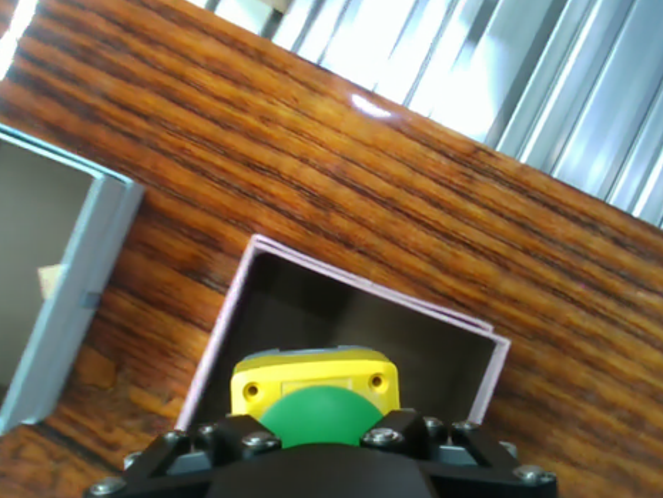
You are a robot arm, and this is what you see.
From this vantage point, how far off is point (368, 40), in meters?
0.409
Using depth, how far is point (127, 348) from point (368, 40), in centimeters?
24.5
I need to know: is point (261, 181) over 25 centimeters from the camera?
Yes.
